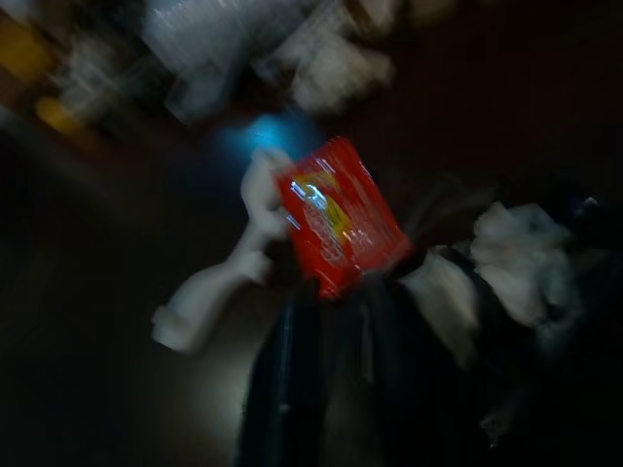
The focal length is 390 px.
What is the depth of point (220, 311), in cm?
18.7
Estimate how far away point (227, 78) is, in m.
0.282
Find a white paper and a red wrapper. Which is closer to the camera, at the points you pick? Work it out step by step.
White paper: pixel (516, 257), depth: about 12.8 cm
Red wrapper: pixel (341, 219), depth: about 17.9 cm
Depths: 12.8 < 17.9
Closer to the camera: white paper
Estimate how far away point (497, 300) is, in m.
0.123
